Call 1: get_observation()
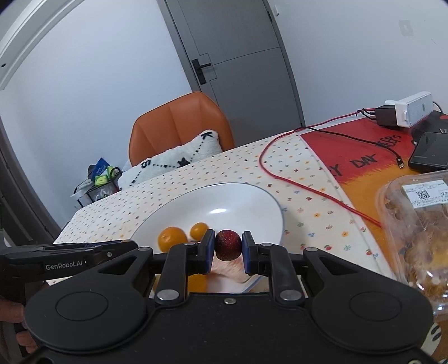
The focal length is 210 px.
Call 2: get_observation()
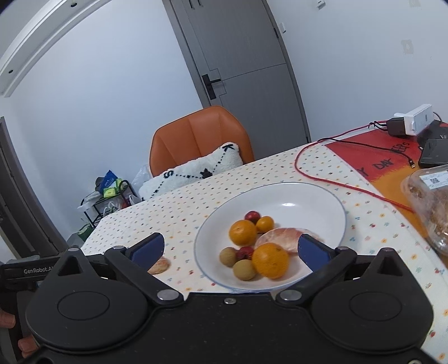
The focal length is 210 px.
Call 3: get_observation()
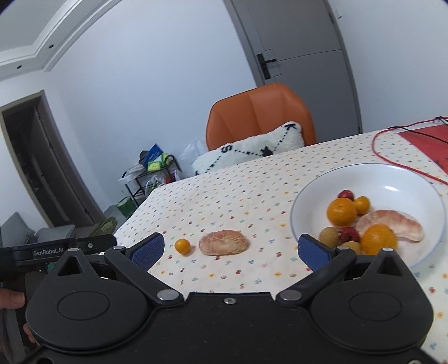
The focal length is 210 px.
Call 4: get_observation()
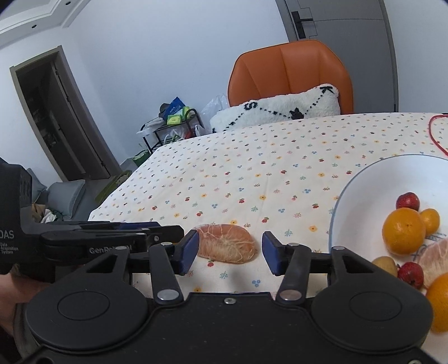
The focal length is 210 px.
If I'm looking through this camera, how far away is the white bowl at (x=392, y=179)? 16.3 centimeters.
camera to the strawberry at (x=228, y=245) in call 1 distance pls 12.6 centimeters.
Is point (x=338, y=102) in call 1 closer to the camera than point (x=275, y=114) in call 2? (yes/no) Yes.
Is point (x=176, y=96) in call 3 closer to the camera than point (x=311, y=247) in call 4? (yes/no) No.
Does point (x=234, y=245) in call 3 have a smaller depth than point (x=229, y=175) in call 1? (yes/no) Yes.
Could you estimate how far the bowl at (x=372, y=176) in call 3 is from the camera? 26.6 centimeters.
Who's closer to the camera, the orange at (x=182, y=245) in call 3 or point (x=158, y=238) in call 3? Point (x=158, y=238) in call 3.
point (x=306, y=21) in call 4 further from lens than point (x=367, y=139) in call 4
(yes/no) Yes.
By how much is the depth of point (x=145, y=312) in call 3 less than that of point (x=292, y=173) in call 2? 39.3 centimeters.
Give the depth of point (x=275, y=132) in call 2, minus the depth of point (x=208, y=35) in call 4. 46.1 centimeters.
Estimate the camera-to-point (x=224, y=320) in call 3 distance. 4.6 centimeters.
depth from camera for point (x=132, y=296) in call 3 5.1 centimeters.
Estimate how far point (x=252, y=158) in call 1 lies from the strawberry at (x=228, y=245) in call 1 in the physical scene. 32.5 centimeters.
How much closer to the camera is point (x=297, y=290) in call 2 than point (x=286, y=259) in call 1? 2.3 centimeters.
